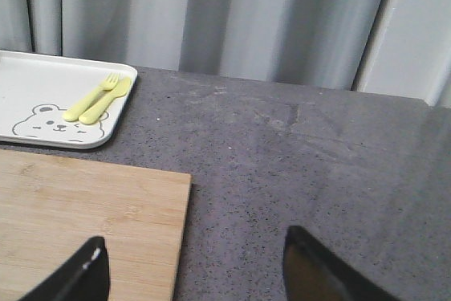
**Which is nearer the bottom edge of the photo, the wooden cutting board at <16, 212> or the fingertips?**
The fingertips.

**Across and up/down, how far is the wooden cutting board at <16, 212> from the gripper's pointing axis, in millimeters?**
167 mm to the left, 110 mm down.

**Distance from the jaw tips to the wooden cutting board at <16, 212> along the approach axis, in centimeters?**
Roughly 22.6 cm.

